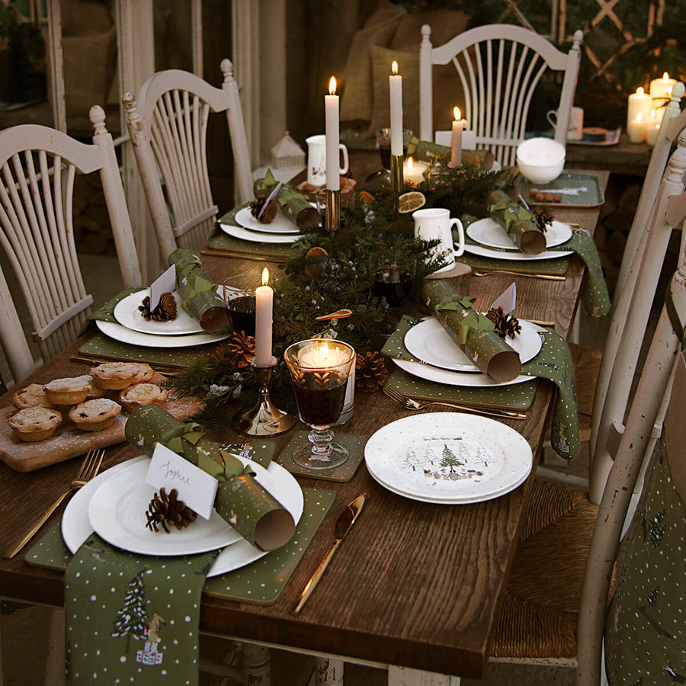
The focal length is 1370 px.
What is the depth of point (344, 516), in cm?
153.2
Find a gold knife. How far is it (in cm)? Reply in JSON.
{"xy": [340, 534], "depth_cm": 150.2}
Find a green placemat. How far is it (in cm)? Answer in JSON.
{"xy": [230, 582], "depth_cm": 142.7}
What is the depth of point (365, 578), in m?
1.443
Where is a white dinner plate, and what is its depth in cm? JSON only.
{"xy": [226, 556], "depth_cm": 145.1}
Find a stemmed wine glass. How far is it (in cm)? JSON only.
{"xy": [320, 396], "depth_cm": 158.3}
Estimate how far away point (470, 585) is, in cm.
143.4
